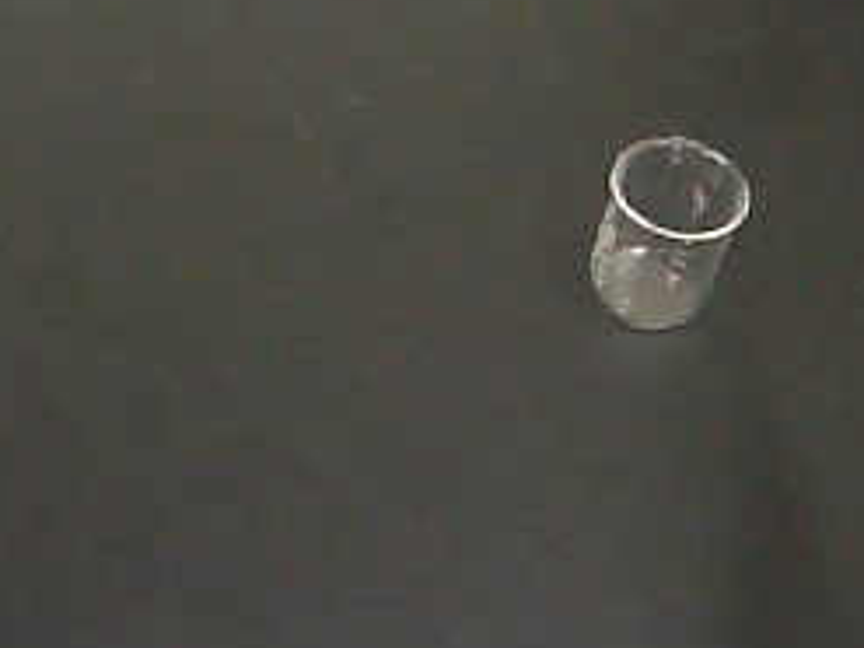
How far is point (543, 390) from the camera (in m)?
0.625
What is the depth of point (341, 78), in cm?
73.0
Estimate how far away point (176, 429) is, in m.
0.617
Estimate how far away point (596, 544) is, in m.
0.588
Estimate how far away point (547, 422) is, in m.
0.616
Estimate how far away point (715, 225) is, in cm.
62.3
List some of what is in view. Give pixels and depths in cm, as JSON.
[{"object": "small clear glass beaker", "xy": [669, 215], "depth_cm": 63.4}]
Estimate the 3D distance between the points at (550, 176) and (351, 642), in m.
0.223
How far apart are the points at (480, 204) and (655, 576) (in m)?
0.167
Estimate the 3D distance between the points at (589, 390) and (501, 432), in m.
0.040
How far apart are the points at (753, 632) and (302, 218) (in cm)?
22.7
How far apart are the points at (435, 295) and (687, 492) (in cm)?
11.7
